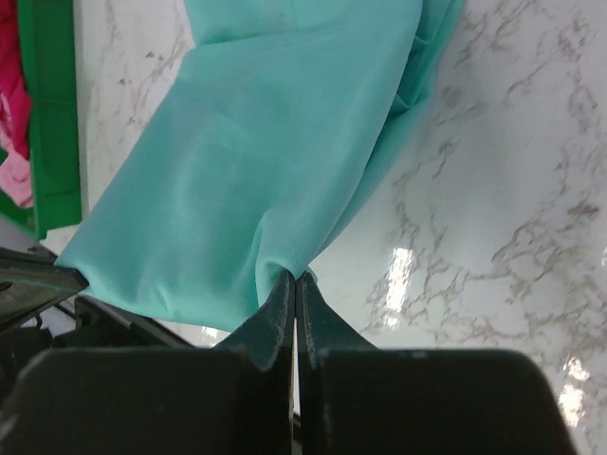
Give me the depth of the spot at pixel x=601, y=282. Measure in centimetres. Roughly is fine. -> The depth is 19 cm.
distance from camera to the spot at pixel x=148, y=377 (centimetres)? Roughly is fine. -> About 3 cm from the camera.
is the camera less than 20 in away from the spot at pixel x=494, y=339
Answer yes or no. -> yes
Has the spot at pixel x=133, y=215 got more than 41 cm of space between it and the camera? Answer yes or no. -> no
